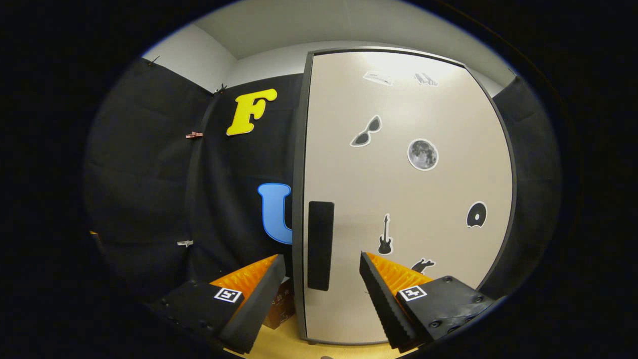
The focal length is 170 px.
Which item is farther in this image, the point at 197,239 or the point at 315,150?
the point at 197,239

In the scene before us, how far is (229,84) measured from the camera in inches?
35.15

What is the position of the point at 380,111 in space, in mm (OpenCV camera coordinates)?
(88, -112, 202)

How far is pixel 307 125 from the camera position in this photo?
0.232 m

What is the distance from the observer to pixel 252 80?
88.2 cm

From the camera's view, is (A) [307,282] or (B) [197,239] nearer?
(A) [307,282]

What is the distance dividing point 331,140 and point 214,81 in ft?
4.346

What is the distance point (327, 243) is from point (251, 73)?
1346 millimetres

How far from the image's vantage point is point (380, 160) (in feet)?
0.641

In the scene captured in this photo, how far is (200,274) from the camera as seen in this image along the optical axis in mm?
617

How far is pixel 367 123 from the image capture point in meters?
0.205

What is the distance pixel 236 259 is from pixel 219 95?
3.901 ft

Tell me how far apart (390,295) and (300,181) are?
0.187m

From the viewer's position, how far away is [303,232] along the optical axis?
0.209 m

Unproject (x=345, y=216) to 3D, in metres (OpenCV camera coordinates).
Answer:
(0.034, 0.054, 0.199)

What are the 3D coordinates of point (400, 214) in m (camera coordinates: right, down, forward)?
(0.103, 0.049, 0.180)

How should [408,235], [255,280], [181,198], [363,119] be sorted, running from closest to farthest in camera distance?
[255,280]
[408,235]
[363,119]
[181,198]

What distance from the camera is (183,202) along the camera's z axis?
665 millimetres

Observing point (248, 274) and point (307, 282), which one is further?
point (307, 282)

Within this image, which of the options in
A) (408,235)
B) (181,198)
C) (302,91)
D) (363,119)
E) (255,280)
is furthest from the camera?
(181,198)

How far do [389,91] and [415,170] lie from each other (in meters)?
0.146

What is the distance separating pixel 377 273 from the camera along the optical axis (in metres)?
0.093

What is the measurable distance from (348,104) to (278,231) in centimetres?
62.6
